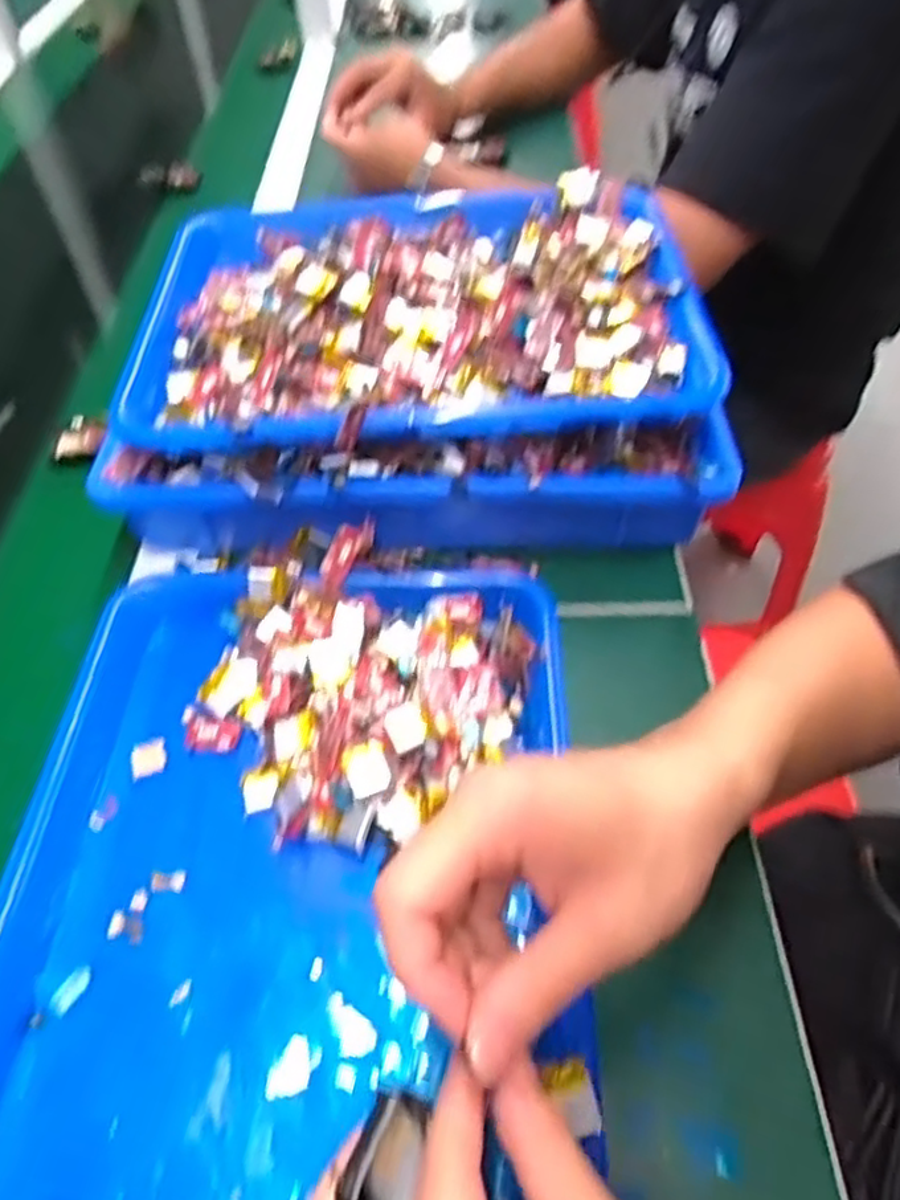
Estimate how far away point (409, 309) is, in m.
0.48
